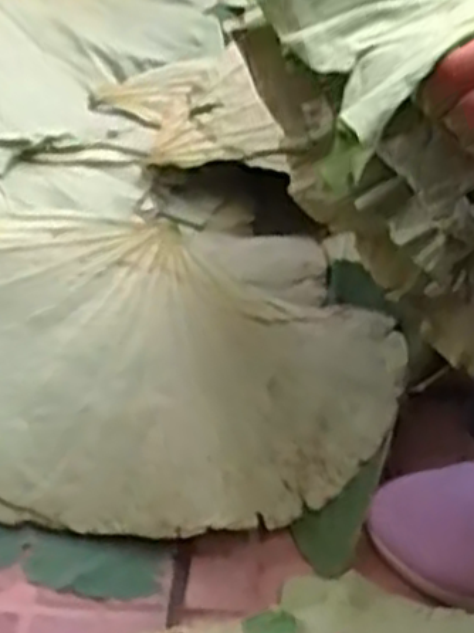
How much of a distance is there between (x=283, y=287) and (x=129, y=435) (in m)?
0.17

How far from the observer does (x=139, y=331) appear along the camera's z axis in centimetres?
75.7

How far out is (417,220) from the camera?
1.810 feet

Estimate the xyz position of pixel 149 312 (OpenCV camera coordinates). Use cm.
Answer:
(-6.7, -0.2, 76.7)

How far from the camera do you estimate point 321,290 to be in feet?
2.57

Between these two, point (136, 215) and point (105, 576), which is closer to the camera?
point (105, 576)

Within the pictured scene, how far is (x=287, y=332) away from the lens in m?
0.76

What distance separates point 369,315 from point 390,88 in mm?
334

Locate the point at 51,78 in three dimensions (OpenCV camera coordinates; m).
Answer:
(-0.160, -0.202, 0.891)

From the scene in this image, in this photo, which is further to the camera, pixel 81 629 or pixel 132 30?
pixel 132 30

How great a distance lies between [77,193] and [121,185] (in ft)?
0.12

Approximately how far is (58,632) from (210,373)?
0.21m

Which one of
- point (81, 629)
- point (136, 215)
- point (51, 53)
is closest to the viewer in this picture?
point (81, 629)

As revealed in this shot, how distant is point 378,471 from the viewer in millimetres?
695

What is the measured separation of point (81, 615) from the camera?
673mm

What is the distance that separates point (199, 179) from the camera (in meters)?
0.84

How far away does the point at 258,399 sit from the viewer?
736mm

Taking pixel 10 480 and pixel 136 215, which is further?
pixel 136 215

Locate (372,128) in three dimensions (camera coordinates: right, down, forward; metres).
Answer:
(0.056, -0.076, 0.424)

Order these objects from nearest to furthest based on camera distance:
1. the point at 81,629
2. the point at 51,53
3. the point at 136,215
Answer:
the point at 81,629, the point at 136,215, the point at 51,53

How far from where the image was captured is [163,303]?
0.77 m

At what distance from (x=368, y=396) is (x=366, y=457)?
0.04 metres

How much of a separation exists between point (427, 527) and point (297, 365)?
15.4cm
